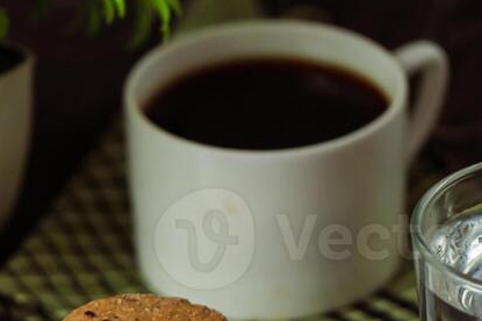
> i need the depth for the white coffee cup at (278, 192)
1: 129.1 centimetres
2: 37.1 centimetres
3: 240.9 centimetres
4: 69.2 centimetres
4
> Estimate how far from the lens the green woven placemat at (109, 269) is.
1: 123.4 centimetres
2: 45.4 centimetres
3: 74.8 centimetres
3
